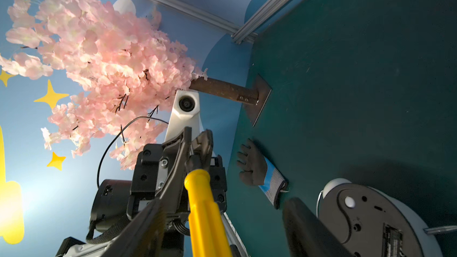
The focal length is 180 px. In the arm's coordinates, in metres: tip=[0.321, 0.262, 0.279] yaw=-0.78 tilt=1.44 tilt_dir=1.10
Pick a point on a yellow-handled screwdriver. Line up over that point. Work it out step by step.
Yellow-handled screwdriver: pixel (206, 221)
Spot straight below the gripper: (220, 212)
Error right in the picture ≈ -0.003 m
Error up in the picture ≈ -0.004 m
Picture right, in the arm's axes = (cos(yaw), sin(yaw)) = (cos(-0.78), sin(-0.78)) = (0.711, -0.703)
Picture up, in the arm's axes = (-sin(yaw), cos(yaw)) = (0.703, 0.711)
Move = error right · picture right + error up · picture up = -0.003 · (0.711, -0.703) + (-0.004) · (0.703, 0.711) = (-0.005, -0.001) m
New position = tip + move = (0.321, 0.262) + (-0.005, -0.001) = (0.316, 0.261) m
Distance to move = √((-0.005)² + (-0.001)²) = 0.005 m
Lined up to begin with (within 0.02 m)? 0.005 < 0.02, so yes
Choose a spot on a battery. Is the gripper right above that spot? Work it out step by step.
Battery: pixel (391, 247)
Spot straight below the gripper: (220, 212)
Error right in the picture ≈ -0.049 m (as if seen from straight overhead; perspective puts the point's pixel right of the landing spot)
Error up in the picture ≈ 0.008 m (as if seen from straight overhead; perspective puts the point's pixel below the landing spot)
Picture right, in the arm's axes = (cos(yaw), sin(yaw)) = (cos(-0.78), sin(-0.78)) = (0.711, -0.703)
Picture up, in the arm's axes = (-sin(yaw), cos(yaw)) = (0.703, 0.711)
Move = error right · picture right + error up · picture up = -0.049 · (0.711, -0.703) + 0.008 · (0.703, 0.711) = (-0.029, 0.040) m
New position = tip + move = (0.321, 0.262) + (-0.029, 0.040) = (0.292, 0.302) m
Distance to move = √((-0.029)² + 0.040²) = 0.049 m
Lined up (within 0.02 m)? 0.049 ≥ 0.02, so no
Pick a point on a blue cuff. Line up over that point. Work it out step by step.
Blue cuff: pixel (270, 175)
Spot straight below the gripper: (220, 212)
Error right in the picture ≈ -0.269 m (as if seen from straight overhead; perspective puts the point's pixel right of the landing spot)
Error up in the picture ≈ 0.187 m
Picture right, in the arm's axes = (cos(yaw), sin(yaw)) = (cos(-0.78), sin(-0.78)) = (0.711, -0.703)
Picture up, in the arm's axes = (-sin(yaw), cos(yaw)) = (0.703, 0.711)
Move = error right · picture right + error up · picture up = -0.269 · (0.711, -0.703) + 0.187 · (0.703, 0.711) = (-0.060, 0.322) m
New position = tip + move = (0.321, 0.262) + (-0.060, 0.322) = (0.261, 0.584) m
Distance to move = √((-0.060)² + 0.322²) = 0.328 m
Lined up to begin with (within 0.02 m)? 0.328 ≥ 0.02, so no
